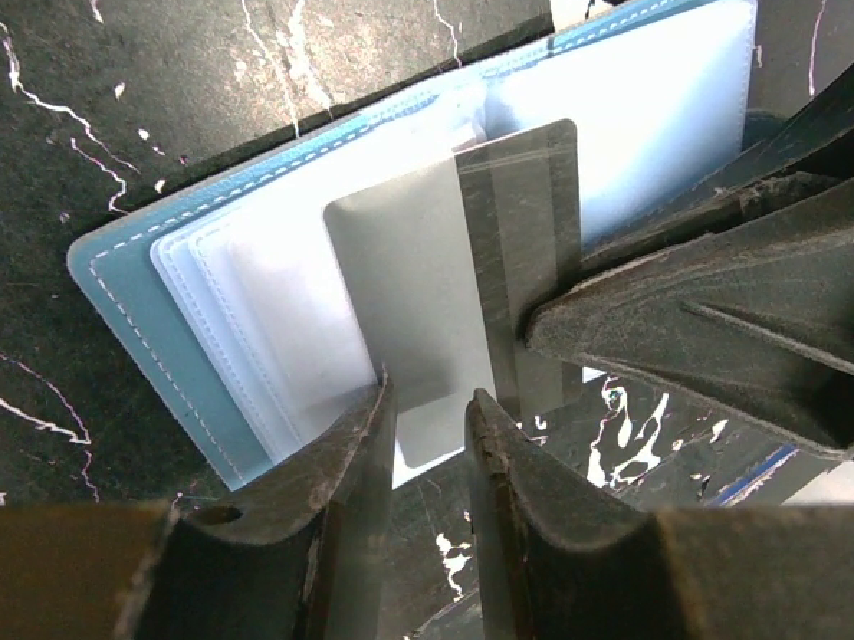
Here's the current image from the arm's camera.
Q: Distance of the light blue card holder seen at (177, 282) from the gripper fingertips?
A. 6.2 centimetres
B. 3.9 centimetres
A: A
